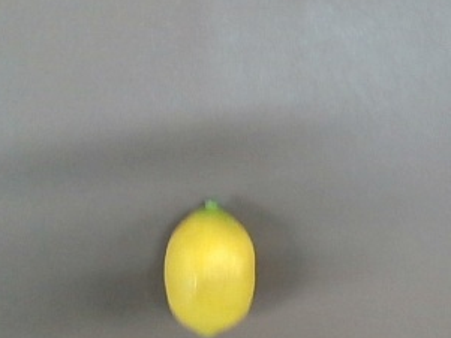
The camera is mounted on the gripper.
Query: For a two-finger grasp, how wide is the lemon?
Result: about 5.8 cm
